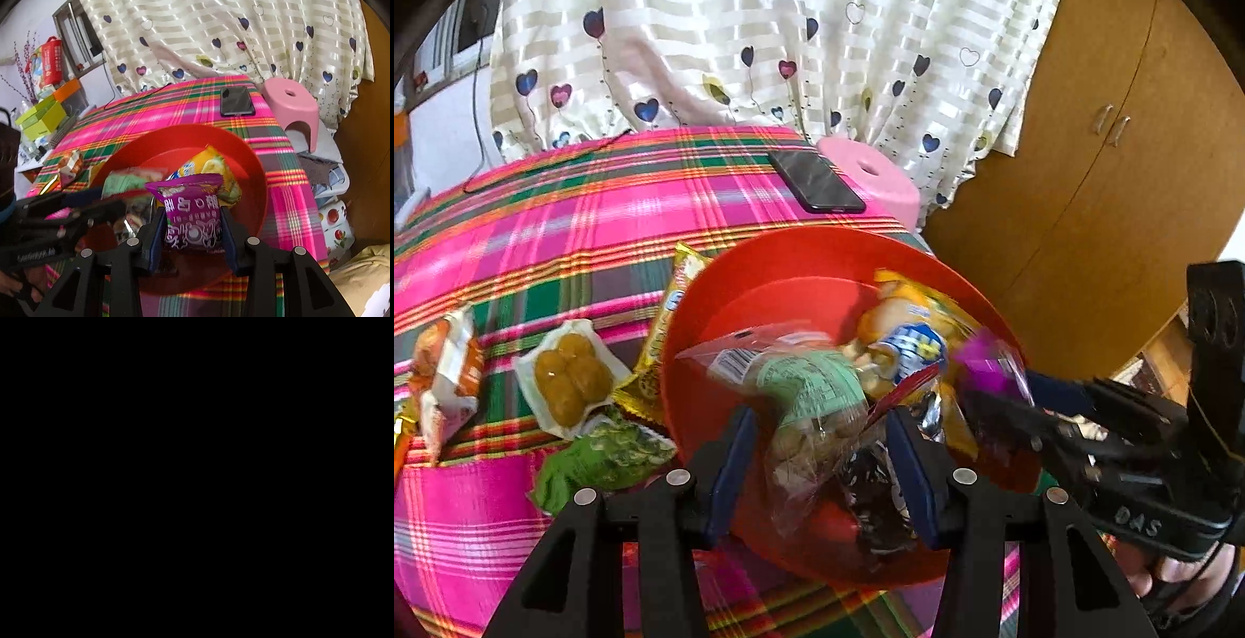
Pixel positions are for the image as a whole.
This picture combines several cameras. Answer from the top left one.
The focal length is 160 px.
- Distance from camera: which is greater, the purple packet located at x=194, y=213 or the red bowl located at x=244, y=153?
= red bowl
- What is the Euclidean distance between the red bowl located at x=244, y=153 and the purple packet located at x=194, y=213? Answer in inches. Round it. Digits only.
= 4
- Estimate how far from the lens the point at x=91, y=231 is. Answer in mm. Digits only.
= 144
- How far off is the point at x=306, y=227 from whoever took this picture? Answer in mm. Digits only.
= 138
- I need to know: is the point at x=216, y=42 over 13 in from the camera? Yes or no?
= Yes.
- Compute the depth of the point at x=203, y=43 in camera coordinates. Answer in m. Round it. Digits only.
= 0.51
